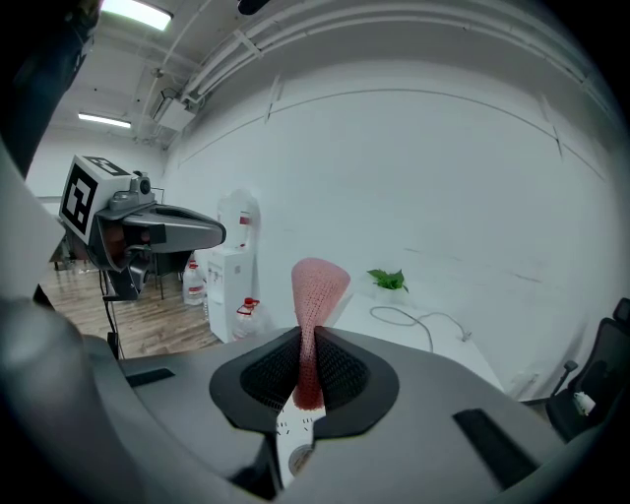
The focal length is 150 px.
- Which is nearest the camera out of the spot at (340,226) and the cloth? If it isn't there, say not visible.
- The cloth.
- Locate the small green plant and estimate the distance from the camera (cm). If it isn't there, say not visible.
- (389,281), 71.3 cm
- what depth is the spot at (375,126) at
- 76.3 cm.
- For my depth test, please say which of the spot at (257,247) and the spot at (194,275) is the farther object.
- The spot at (194,275).
